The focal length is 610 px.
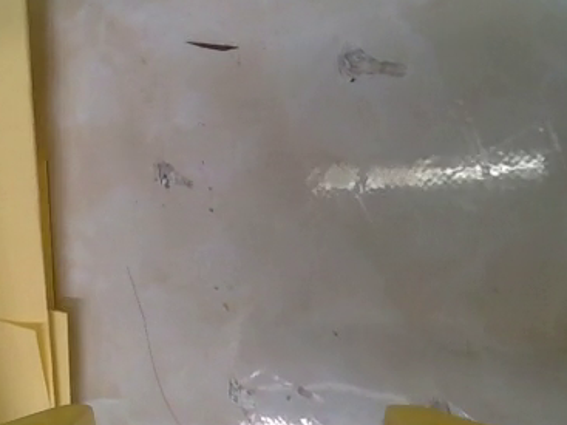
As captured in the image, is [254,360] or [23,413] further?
[23,413]

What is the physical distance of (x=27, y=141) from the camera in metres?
0.16

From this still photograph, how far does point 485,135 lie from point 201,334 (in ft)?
0.26

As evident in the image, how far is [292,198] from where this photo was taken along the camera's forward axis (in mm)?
132

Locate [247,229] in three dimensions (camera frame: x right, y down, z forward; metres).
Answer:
(-0.008, 0.004, 0.138)

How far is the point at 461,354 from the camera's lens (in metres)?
0.12

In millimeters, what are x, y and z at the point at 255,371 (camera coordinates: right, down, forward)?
(-7, 36, 140)

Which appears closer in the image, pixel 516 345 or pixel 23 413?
pixel 516 345

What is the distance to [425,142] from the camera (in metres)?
0.12

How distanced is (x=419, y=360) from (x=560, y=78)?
0.192ft

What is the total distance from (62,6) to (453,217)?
4.47 inches

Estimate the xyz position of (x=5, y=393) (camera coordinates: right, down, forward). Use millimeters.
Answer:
(-80, 52, 170)

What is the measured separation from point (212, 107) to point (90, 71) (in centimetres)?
3.9

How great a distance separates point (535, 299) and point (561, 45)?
4.5 centimetres

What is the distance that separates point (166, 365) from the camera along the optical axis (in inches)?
5.93

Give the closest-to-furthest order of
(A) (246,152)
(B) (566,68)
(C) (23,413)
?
(B) (566,68) → (A) (246,152) → (C) (23,413)

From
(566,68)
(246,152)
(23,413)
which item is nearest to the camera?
(566,68)

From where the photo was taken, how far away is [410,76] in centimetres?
11.9

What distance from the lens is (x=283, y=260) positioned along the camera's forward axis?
0.440ft

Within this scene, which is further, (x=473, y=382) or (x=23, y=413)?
(x=23, y=413)

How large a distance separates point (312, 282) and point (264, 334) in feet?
0.06

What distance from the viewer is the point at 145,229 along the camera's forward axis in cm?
15.0

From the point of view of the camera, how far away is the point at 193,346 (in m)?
0.15
